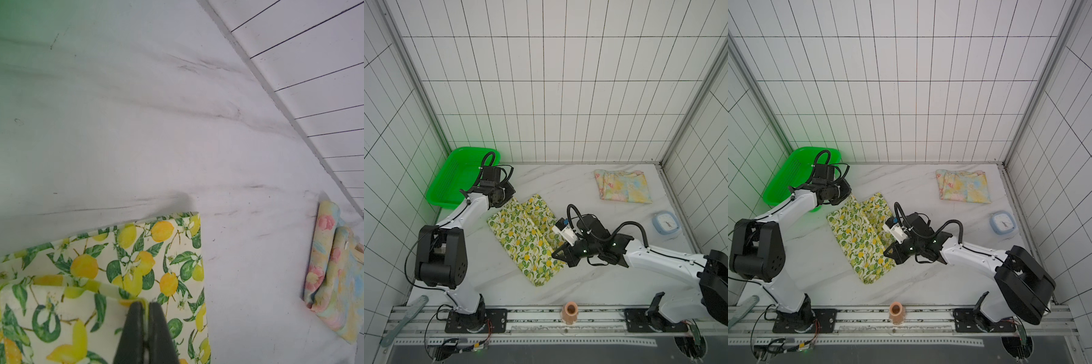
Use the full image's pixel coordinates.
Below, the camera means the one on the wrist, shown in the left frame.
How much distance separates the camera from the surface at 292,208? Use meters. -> 0.424
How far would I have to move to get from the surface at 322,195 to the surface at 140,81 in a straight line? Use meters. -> 0.425
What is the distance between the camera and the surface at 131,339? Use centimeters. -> 7.1
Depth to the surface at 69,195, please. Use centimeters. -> 18.2
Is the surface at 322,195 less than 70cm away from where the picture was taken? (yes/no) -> yes
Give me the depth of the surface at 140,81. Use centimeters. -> 22.5
